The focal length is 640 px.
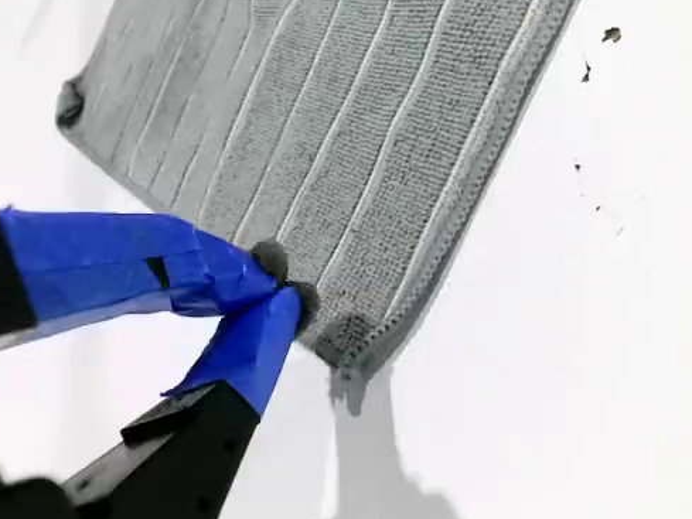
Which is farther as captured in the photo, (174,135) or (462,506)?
(174,135)

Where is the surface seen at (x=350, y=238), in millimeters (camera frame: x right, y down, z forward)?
(1, -5, 151)

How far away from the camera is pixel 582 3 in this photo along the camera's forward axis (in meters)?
0.123

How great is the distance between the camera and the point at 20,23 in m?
0.439

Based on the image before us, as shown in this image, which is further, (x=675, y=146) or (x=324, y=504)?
(x=324, y=504)

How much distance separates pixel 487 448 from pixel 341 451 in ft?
0.119

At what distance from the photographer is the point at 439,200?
136mm

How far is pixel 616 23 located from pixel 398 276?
0.213 ft

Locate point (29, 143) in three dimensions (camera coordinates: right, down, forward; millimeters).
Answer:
(-179, -66, 360)

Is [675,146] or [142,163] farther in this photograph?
[142,163]

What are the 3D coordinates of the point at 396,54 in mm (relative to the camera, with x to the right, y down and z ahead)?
(12, -50, 154)

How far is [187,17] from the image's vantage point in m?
0.247

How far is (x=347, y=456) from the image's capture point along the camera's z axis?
5.50 inches

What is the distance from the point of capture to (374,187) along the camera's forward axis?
0.492 ft

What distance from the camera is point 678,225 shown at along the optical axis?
0.102 meters

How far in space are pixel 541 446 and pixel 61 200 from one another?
26.2 centimetres

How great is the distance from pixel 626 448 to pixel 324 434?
0.217 ft

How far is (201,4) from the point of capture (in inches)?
9.42

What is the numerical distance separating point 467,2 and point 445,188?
43 mm

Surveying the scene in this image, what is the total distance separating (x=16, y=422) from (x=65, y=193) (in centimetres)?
10.4

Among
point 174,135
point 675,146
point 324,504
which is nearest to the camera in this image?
point 675,146

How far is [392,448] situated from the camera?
13.2 cm

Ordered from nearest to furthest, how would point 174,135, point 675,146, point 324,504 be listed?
point 675,146
point 324,504
point 174,135
